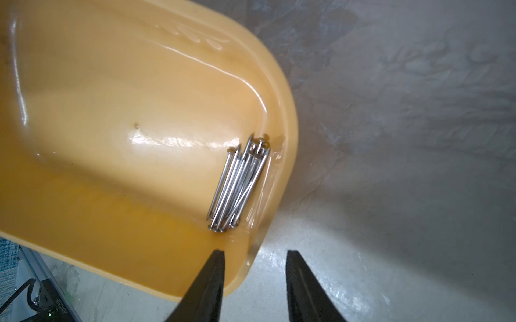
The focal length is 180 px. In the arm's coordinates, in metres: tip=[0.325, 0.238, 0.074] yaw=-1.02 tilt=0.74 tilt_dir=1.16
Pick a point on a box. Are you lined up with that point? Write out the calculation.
Box: pixel (111, 112)
Going straight down, the gripper lands at: (289, 234)
Gap right in the image ≈ -0.128 m
Gap up in the image ≈ 0.092 m
Image right, in the arm's axes = (cos(yaw), sin(yaw)) = (cos(-1.02), sin(-1.02)) = (0.523, -0.852)
Image up, in the arm's axes = (-sin(yaw), cos(yaw)) = (0.852, 0.523)
Move = gap right * image right + gap up * image up = -0.128 * (0.523, -0.852) + 0.092 * (0.852, 0.523) = (0.011, 0.157) m
Target = tip + move = (0.325, 0.238) + (0.011, 0.157) = (0.336, 0.395) m
Length of the move = sqrt(0.011^2 + 0.157^2) = 0.157 m
Lined up (within 0.02 m)? 0.157 >= 0.02, so no
